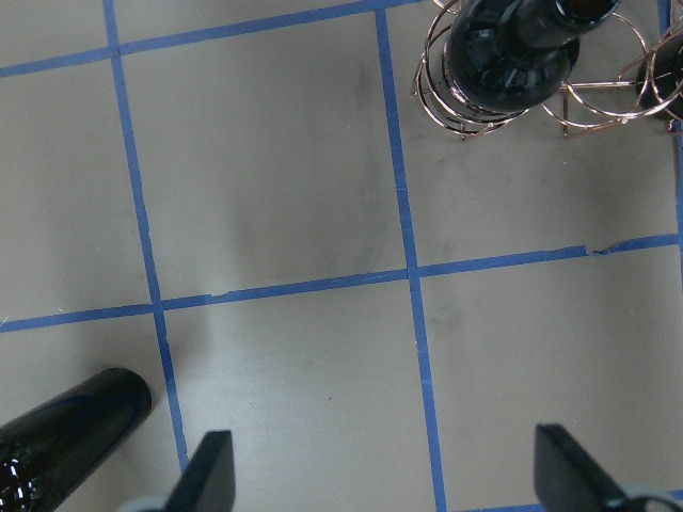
Along the approach direction, how far must the gripper still advance to reach the bottle at pixel [58, 443]? Measure in cm. Round it.

18 cm

left or right of the jaws: the bottle at pixel [58, 443]

left

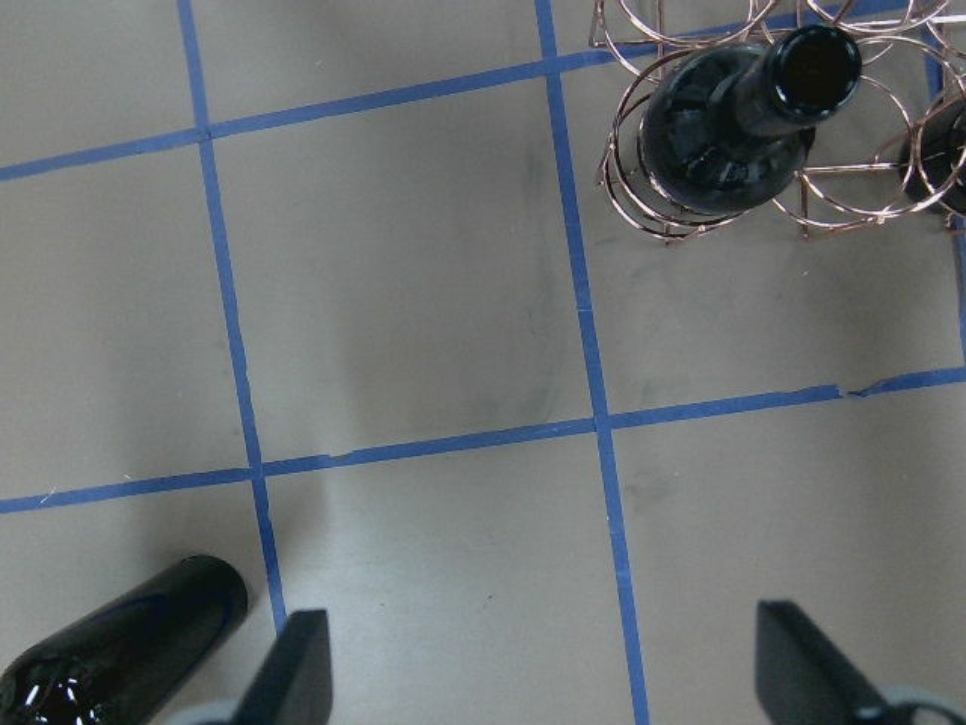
Along the approach direction, how far must the gripper still advance to reach the bottle at pixel [726, 136]? Measure in cm. Round it.

12 cm

left or right of the jaws: the bottle at pixel [726, 136]

right

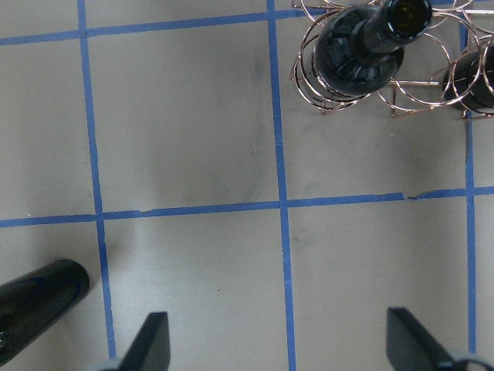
Along the approach direction, how far must the gripper still advance to reach the bottle at pixel [359, 52]? Measure in cm. Round it.

12 cm

left or right of the jaws: the bottle at pixel [359, 52]

right

